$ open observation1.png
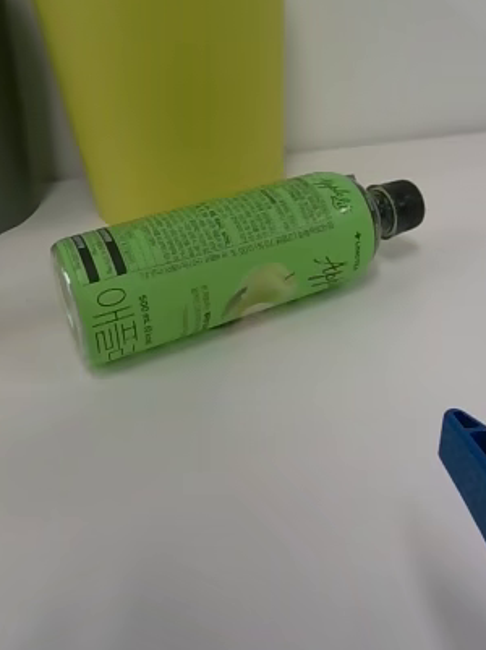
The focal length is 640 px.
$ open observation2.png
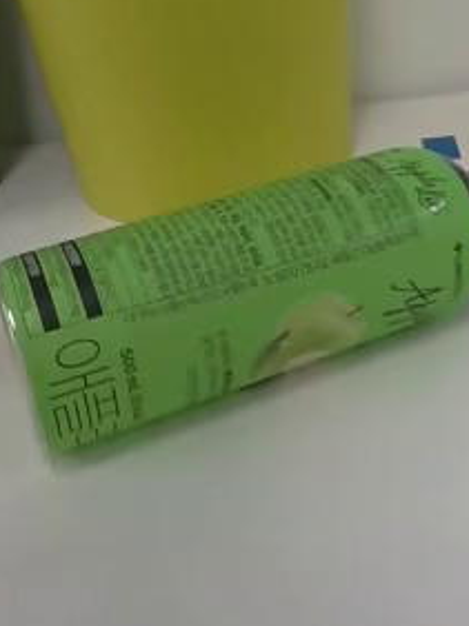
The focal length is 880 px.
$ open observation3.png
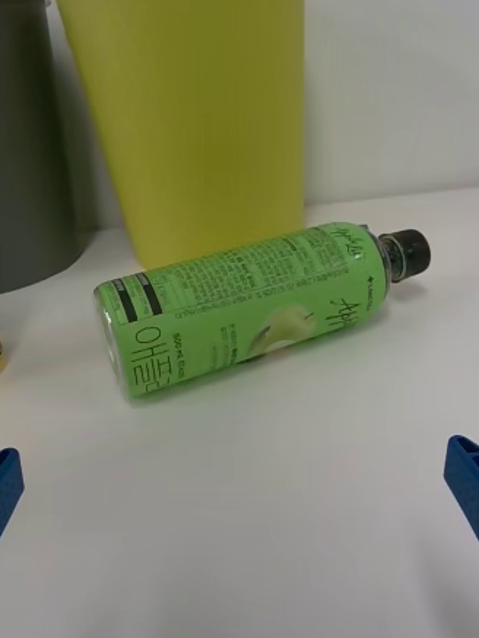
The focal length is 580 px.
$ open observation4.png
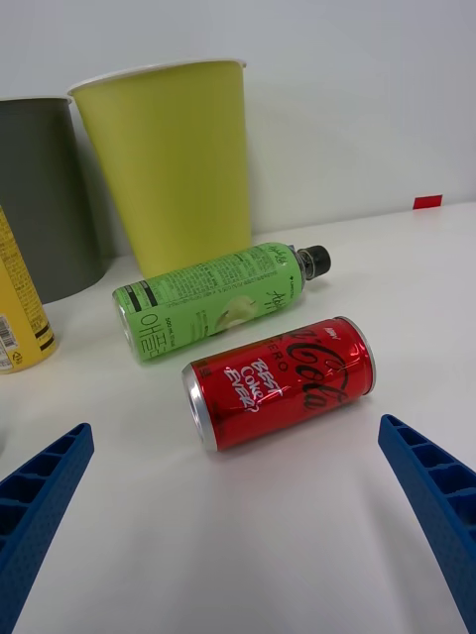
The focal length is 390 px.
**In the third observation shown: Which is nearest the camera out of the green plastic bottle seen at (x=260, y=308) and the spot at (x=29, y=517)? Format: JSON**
{"result": "spot at (x=29, y=517)"}

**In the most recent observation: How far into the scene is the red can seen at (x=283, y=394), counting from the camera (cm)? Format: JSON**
{"result_cm": 20.9}

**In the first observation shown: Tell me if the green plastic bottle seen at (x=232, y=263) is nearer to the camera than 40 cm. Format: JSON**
{"result": true}

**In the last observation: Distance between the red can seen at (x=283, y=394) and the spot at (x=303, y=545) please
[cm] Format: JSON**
{"result_cm": 7.1}

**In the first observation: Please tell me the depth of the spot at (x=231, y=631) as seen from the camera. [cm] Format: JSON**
{"result_cm": 19.3}

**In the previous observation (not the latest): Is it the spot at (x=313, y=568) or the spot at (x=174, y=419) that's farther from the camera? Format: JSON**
{"result": "spot at (x=174, y=419)"}

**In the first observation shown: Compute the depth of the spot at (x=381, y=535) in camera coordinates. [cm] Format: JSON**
{"result_cm": 21.6}

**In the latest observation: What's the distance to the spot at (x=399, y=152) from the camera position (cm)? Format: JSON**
{"result_cm": 59.0}

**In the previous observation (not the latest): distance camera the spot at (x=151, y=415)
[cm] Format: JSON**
{"result_cm": 30.2}

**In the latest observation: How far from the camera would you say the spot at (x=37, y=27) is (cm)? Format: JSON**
{"result_cm": 49.7}

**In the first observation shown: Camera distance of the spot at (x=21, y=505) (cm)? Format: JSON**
{"result_cm": 24.2}

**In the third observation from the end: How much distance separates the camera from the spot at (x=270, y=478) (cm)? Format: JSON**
{"result_cm": 27.1}

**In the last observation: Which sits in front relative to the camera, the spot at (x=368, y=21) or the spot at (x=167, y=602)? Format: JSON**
{"result": "spot at (x=167, y=602)"}

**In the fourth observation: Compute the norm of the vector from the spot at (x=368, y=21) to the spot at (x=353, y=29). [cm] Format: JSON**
{"result_cm": 2.0}

